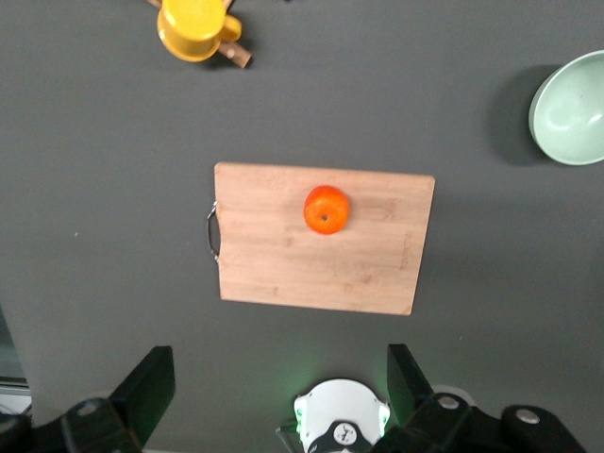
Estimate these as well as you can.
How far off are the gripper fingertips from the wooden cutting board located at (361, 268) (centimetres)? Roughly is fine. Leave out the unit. 44
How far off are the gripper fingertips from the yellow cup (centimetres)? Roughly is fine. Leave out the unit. 39
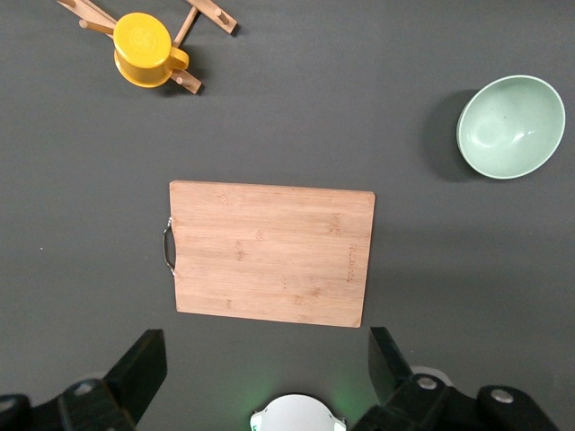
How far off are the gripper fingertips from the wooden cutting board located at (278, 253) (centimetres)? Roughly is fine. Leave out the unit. 42
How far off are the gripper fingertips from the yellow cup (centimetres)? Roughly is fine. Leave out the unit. 41
